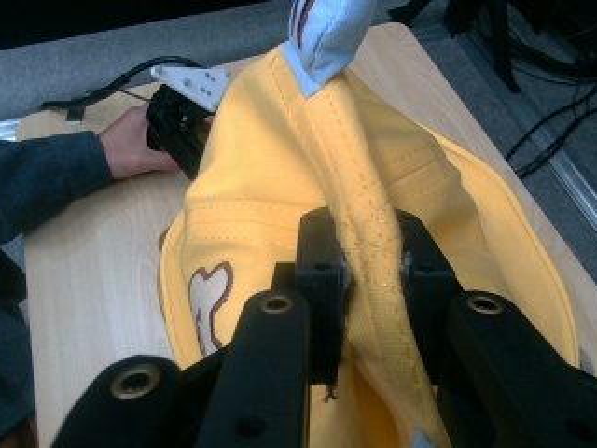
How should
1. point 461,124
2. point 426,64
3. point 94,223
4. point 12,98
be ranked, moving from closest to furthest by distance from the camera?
point 94,223, point 461,124, point 426,64, point 12,98

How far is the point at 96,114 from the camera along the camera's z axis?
57.2 cm

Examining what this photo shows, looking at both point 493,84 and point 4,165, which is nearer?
point 4,165

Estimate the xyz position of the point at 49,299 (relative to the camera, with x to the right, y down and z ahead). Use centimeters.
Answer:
(-27.3, 8.3, 45.6)

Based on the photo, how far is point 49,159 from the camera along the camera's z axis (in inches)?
17.73

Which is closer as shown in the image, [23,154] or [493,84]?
[23,154]

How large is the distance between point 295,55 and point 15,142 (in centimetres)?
46.1

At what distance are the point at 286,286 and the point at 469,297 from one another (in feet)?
0.12

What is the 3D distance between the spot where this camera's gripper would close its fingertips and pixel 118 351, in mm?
395

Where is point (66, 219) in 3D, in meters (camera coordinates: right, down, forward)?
(-0.279, -0.006, 0.500)

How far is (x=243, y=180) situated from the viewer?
133mm

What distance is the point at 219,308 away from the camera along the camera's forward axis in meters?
0.12

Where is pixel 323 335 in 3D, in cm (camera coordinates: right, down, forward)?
(0.5, 2.2, 8.2)

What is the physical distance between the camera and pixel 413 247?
0.09 meters

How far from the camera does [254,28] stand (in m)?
1.52

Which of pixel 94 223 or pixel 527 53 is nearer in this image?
pixel 94 223

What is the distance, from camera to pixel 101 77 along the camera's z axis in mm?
1425

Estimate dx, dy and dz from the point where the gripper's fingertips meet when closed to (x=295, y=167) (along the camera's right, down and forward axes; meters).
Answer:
(-0.015, -0.024, 0.011)

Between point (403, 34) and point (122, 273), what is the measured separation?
1.797 ft

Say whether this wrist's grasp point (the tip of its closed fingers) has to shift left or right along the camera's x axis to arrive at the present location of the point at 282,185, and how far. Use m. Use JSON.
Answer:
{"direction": "left", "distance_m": 0.019}

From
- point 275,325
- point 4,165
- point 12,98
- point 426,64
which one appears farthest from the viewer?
point 12,98

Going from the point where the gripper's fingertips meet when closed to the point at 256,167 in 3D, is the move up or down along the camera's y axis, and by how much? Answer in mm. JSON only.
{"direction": "up", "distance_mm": 25}

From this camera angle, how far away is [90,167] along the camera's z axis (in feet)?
1.54

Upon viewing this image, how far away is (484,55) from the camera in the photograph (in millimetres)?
1466

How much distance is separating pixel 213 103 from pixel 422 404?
39.6 centimetres

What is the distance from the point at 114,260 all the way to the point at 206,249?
1.274ft
